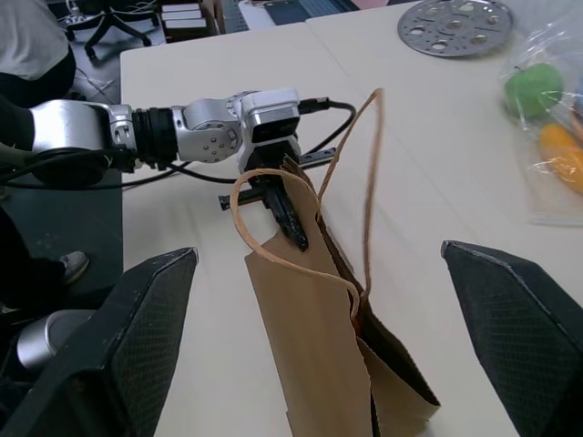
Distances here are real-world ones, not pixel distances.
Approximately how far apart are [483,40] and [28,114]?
0.71m

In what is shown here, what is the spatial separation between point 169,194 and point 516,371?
17.09 inches

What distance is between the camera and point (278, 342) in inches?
12.95

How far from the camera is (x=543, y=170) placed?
0.47 meters

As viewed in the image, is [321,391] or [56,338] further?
[56,338]

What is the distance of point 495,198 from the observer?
444 mm

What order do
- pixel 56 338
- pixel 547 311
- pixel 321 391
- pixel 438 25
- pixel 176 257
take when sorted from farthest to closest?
pixel 438 25 → pixel 56 338 → pixel 321 391 → pixel 176 257 → pixel 547 311

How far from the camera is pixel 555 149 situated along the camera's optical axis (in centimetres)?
46.1

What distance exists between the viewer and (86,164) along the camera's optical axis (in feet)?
1.03

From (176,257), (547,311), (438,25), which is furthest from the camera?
(438,25)

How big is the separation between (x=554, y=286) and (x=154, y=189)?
1.483 ft

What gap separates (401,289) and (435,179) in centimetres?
17.3

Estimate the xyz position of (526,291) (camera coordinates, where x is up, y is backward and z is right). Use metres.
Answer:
(-0.014, -0.068, 0.046)

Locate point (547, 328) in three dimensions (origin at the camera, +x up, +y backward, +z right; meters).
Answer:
(-0.019, -0.062, 0.045)

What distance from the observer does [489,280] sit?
80 millimetres

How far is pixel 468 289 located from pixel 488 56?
2.322ft

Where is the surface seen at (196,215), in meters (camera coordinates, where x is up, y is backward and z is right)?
(0.005, -0.435, -0.109)

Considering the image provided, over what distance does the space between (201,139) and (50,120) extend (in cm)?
12.7

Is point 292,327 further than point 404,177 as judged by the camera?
No

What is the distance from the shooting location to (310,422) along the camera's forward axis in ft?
0.92

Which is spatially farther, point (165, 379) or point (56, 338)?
point (56, 338)

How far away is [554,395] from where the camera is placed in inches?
2.41

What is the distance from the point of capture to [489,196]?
1.464 ft
